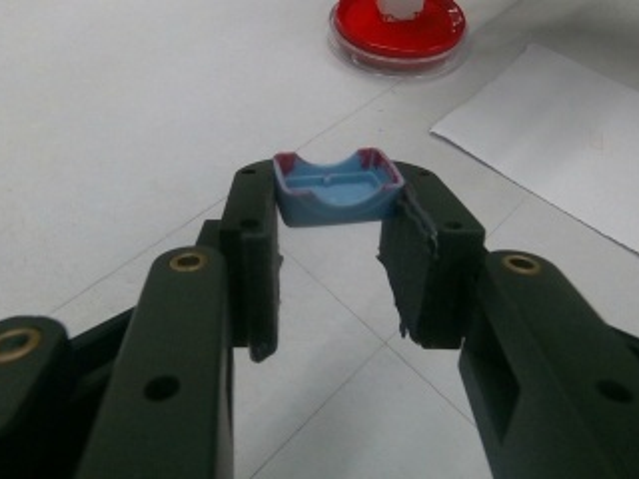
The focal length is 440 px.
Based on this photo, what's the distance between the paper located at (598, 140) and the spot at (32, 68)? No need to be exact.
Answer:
About 0.30 m.
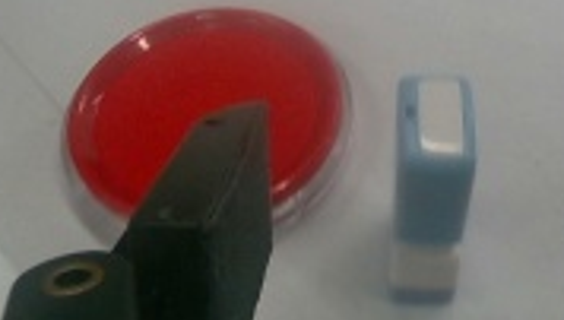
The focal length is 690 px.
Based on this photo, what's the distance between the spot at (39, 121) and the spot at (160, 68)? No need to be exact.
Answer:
About 0.04 m.
